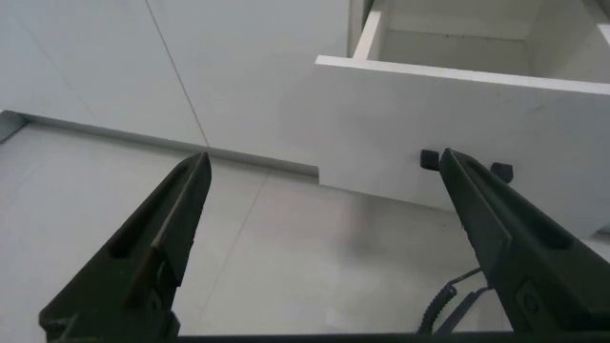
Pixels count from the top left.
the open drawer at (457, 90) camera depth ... 31.5cm.
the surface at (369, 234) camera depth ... 79.4cm.
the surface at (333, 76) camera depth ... 34.4cm.
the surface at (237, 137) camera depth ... 80.9cm.
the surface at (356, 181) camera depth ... 46.2cm.
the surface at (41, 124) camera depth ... 114.4cm.
